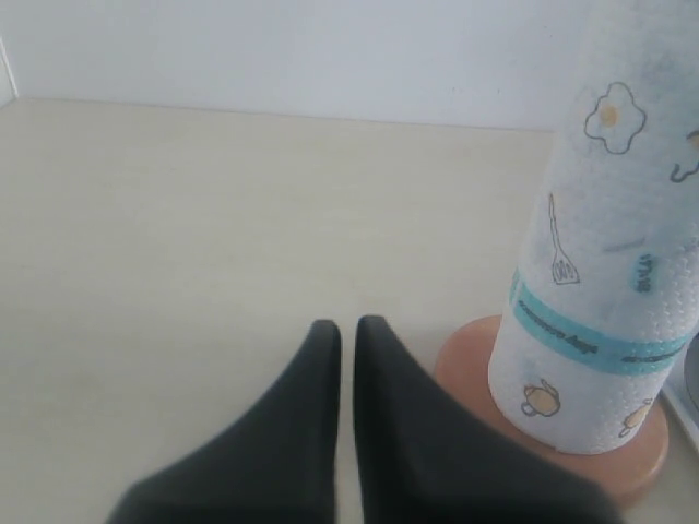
The estimated depth of the spot at (81, 409) from the camera is 31.3cm.
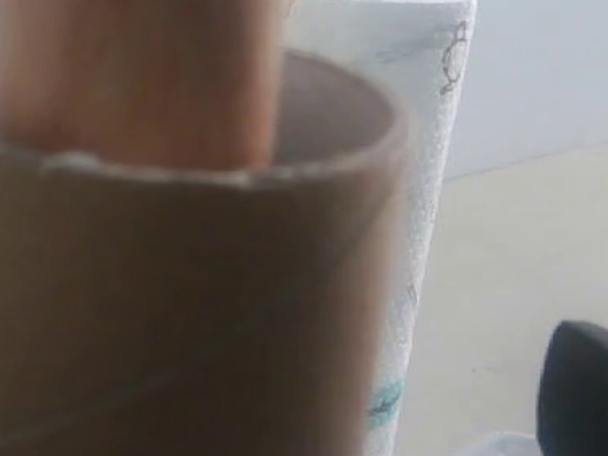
The estimated depth of the spot at (443, 327) from the camera is 56.1cm.
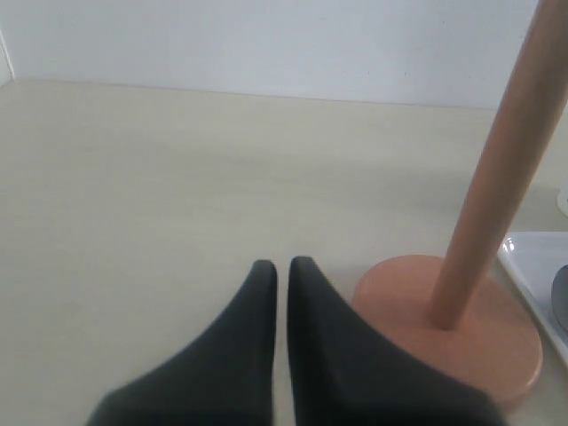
The estimated depth of the spot at (60, 309) from the camera is 33.0cm.
